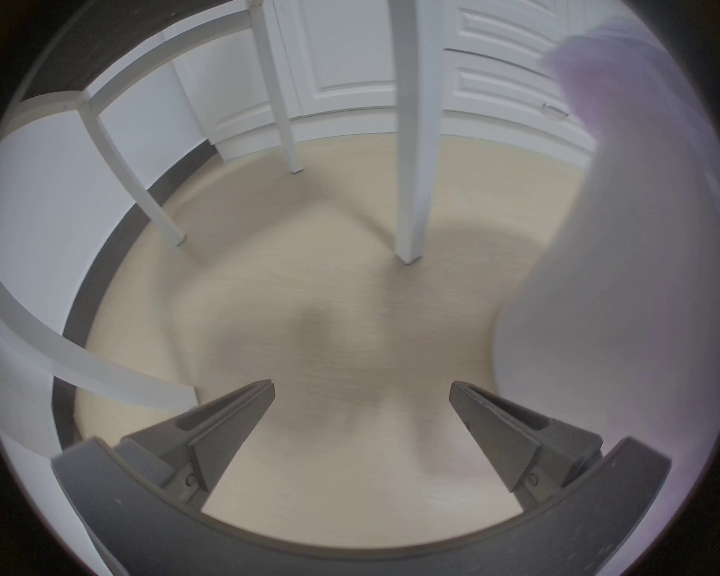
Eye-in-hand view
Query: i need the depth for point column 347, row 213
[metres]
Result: Around 0.299 metres.
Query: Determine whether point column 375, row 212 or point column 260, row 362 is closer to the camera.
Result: I'd say point column 260, row 362.
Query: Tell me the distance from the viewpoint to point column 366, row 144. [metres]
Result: About 0.469 metres from the camera.
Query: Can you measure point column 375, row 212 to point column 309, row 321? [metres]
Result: It comes to 0.193 metres.
